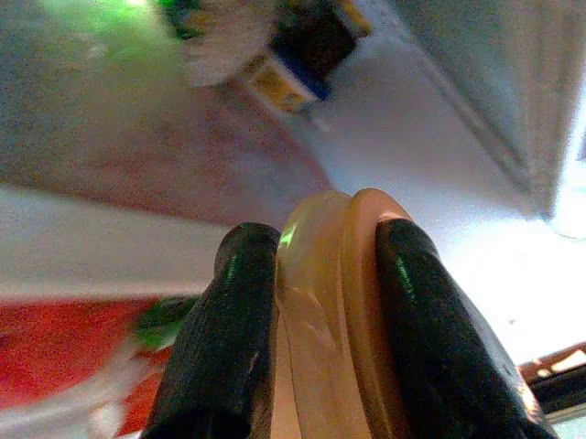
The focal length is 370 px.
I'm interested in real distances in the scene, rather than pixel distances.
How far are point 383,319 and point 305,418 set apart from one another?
0.025 metres

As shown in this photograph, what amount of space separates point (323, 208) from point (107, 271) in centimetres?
6.8

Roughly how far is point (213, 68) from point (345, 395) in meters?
0.265

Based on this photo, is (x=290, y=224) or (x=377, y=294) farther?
(x=290, y=224)

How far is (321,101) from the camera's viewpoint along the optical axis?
41.2 cm

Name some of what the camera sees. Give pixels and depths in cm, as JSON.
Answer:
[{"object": "orange container", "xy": [333, 311], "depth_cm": 7.0}]

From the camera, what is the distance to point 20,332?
7.46 inches

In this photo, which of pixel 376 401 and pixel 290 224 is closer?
pixel 376 401

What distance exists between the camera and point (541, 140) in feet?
0.540

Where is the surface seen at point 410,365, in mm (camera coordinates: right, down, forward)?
(18, 24, 60)

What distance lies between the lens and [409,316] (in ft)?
0.205

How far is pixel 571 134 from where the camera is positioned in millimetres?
139

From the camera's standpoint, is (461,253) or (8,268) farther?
(461,253)

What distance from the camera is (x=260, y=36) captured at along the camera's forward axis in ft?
0.984

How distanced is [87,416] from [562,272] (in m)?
0.369

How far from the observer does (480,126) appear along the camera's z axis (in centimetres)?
34.6

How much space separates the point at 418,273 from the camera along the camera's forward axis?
6.8 cm

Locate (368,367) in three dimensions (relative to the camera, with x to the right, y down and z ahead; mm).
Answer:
(12, 26, 64)
